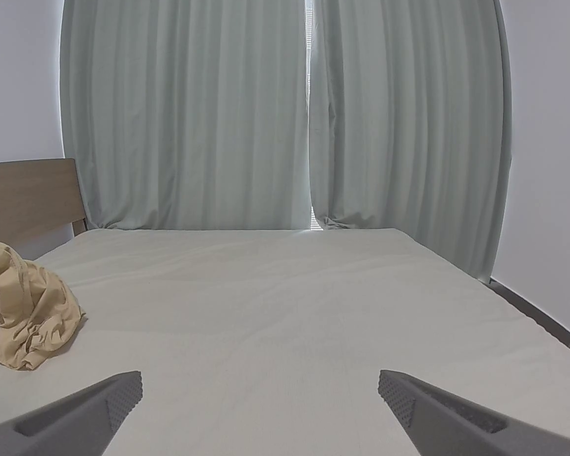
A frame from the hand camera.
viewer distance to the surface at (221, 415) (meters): 0.33
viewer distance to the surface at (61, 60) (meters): 1.07
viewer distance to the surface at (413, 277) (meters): 0.85
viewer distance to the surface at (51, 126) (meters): 1.12
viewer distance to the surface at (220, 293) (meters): 0.71
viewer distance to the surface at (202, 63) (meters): 1.22
